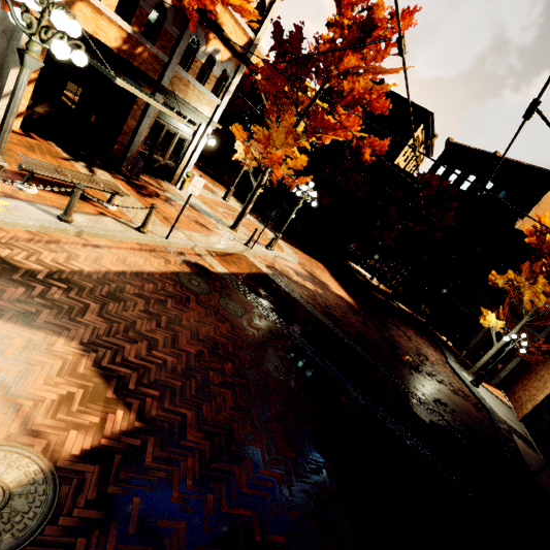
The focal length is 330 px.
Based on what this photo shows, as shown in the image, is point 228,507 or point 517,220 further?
point 517,220

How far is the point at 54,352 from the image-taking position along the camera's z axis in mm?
4395

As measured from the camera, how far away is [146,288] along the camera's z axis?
7.01m

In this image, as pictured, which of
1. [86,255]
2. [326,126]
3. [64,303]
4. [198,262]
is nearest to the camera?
[64,303]

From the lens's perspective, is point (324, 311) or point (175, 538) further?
point (324, 311)

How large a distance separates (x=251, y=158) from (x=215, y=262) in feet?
18.9

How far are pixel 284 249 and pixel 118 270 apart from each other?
41.2 ft

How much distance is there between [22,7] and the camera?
548 cm

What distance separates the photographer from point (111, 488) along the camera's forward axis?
11.0 feet

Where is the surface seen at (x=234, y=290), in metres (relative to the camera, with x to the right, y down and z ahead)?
(-1.17, 0.47, 9.67)

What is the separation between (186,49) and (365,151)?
1883cm

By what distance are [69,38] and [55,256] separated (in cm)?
755

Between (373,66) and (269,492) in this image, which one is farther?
(373,66)

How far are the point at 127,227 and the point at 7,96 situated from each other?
4.98 metres

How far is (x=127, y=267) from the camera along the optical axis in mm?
7297

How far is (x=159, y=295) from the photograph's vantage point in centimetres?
707

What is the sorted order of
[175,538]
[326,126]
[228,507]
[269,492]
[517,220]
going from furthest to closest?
[517,220] > [326,126] > [269,492] > [228,507] > [175,538]

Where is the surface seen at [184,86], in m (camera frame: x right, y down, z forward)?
(-3.46, -7.19, 13.08)

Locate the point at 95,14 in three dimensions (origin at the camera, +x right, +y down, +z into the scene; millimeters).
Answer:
(-5057, -7316, 9837)

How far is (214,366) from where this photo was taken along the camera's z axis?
19.8 feet

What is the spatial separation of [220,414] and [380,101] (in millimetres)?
13240

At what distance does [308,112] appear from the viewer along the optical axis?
1270 centimetres

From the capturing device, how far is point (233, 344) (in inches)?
280
